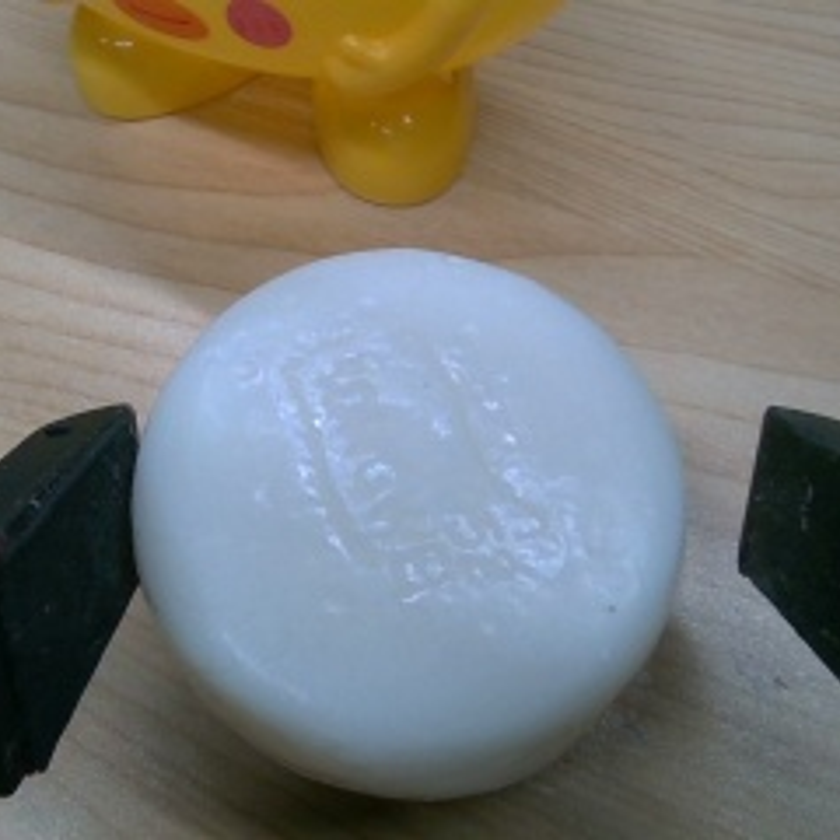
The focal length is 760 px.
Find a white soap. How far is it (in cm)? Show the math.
Location: (411, 526)
Edge pixels: (192, 348), (619, 690)
Span in pixels = √((619 - 192)² + (690 - 348)²) = 547 px
Actual span ≈ 6.1 cm
Distance from the camera = focal length · actual span / span in pixels = 760 · 6.1 / 547 = 8.5 cm
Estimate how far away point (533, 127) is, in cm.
15.9
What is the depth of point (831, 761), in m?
0.103
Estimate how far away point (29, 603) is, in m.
0.067
